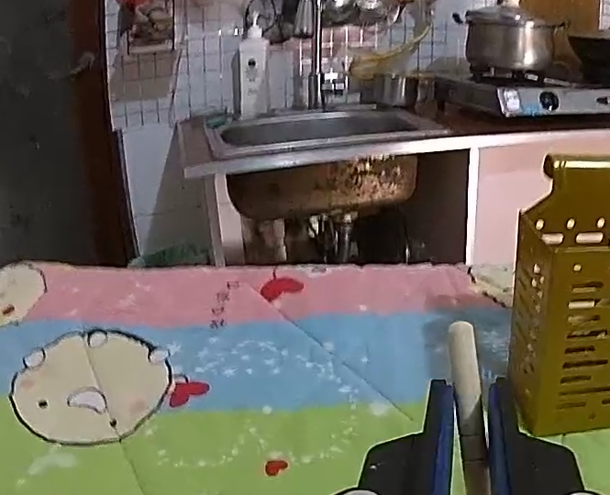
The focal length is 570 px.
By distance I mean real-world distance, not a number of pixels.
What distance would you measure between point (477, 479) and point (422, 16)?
1.70m

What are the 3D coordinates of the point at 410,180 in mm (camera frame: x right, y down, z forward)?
(242, -157, 1296)

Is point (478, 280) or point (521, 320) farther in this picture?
point (478, 280)

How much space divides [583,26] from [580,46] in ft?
1.18

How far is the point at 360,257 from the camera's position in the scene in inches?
66.57

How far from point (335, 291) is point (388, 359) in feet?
0.37

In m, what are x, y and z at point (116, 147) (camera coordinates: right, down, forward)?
(-0.562, -0.284, 1.582)

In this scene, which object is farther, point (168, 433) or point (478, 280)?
point (478, 280)

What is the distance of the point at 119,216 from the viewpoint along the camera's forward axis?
1.66m

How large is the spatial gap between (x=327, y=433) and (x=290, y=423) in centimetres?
2.8

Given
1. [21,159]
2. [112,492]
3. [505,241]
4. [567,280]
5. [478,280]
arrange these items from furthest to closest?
[21,159]
[505,241]
[478,280]
[112,492]
[567,280]

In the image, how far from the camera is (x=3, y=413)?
377 mm

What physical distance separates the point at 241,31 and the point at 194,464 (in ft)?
4.67

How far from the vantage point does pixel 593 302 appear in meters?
0.29

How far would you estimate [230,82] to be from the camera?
1.59m

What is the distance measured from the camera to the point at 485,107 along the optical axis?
4.333 ft

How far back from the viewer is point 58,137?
60.77 inches

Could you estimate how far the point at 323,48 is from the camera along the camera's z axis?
60.80 inches

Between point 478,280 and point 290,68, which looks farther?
point 290,68

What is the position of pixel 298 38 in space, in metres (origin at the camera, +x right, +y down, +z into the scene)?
(-0.041, -0.580, 1.528)

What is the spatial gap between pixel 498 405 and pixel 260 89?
1.54 meters

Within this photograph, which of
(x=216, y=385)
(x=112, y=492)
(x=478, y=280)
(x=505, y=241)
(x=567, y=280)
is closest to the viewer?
(x=567, y=280)

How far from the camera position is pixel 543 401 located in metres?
0.32
